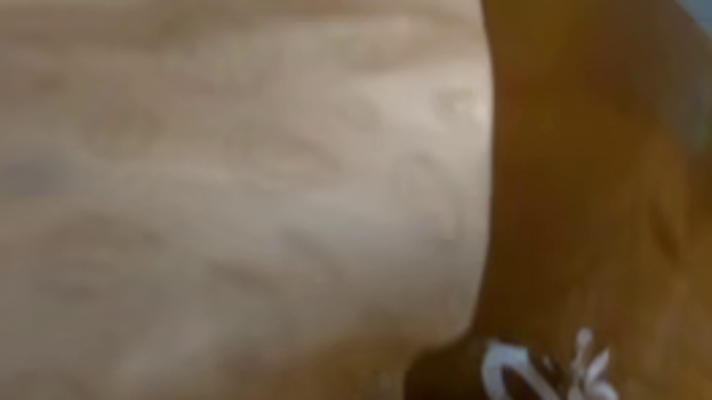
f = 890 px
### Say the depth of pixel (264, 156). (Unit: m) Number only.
0.111

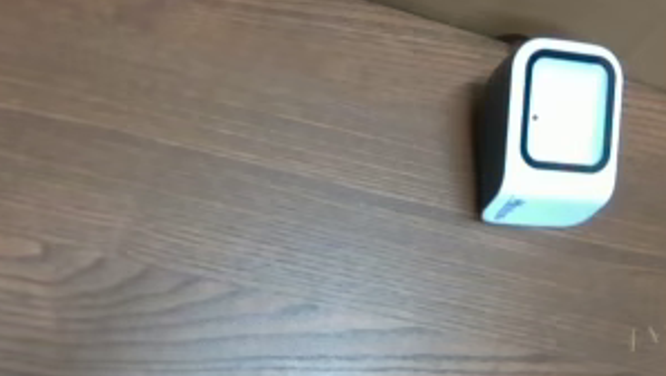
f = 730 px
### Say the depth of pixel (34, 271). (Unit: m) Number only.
0.472

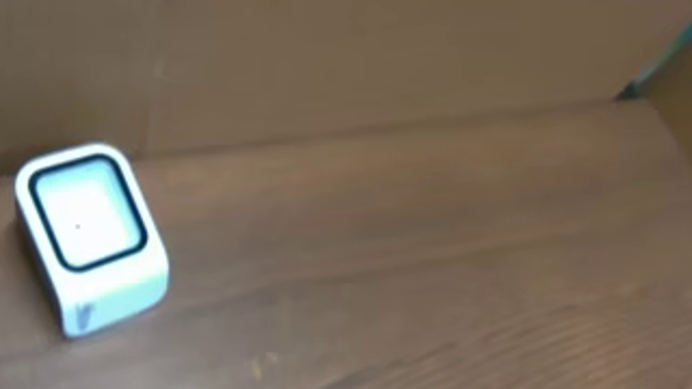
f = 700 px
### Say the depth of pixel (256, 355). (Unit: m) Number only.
0.593

